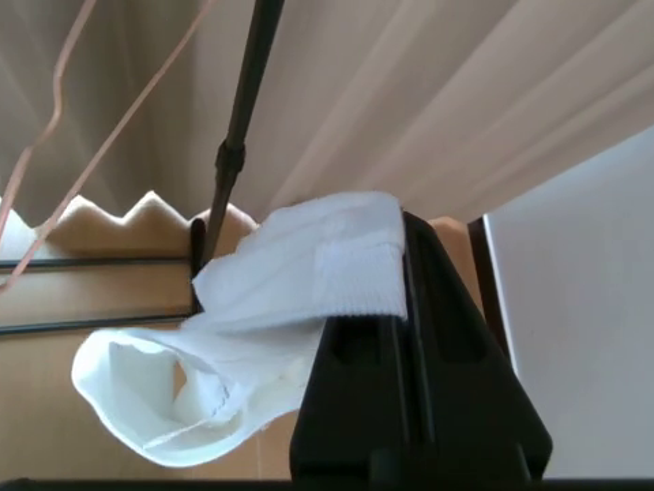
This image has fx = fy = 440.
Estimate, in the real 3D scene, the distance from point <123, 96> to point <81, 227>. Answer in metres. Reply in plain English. The vector from point <123, 96> to point <81, 227> has a length of 0.555 metres.
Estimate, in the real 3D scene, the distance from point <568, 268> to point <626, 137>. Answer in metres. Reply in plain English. The vector from point <568, 268> to point <626, 137> has a length of 0.395 metres.
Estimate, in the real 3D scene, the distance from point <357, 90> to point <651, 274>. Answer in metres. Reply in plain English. The vector from point <357, 90> to point <651, 274> has a length of 0.848 metres.
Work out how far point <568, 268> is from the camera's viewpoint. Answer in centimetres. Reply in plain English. The camera sees point <568, 268> at a depth of 122.6 centimetres.
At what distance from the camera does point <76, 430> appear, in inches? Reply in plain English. The z-distance from the camera to point <76, 430> is 41.9 inches.
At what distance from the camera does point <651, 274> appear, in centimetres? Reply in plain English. Looking through the camera, point <651, 274> is about 100.4 centimetres away.
